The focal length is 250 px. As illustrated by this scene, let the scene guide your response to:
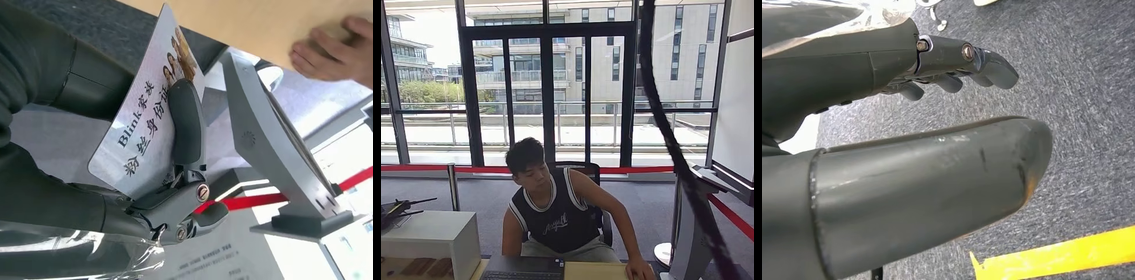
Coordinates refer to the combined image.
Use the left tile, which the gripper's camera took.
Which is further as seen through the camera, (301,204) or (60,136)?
(60,136)

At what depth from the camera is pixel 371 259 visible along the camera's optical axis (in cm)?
306.9

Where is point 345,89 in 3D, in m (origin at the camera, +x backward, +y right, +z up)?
(-2.450, 1.555, 0.499)

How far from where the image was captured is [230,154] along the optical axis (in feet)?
9.52

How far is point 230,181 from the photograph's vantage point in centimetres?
336.5

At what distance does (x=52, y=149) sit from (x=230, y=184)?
2.31 m

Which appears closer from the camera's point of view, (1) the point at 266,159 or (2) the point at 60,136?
(1) the point at 266,159

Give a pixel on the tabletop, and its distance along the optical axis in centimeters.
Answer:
[265, 24], 32.6 centimeters

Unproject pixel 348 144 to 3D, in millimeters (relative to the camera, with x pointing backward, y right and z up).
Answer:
(-3276, 2129, -58)

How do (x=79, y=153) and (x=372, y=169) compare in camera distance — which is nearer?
(x=372, y=169)

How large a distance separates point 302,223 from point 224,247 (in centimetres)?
252.0

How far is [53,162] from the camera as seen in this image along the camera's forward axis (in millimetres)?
1788

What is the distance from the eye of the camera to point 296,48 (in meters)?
0.39

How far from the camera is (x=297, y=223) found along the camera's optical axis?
102.4 centimetres

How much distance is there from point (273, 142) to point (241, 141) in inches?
6.81

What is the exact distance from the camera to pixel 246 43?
0.34 meters

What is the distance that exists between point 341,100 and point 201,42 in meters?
2.06

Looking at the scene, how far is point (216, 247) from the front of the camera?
3369 millimetres

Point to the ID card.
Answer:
[139, 131]
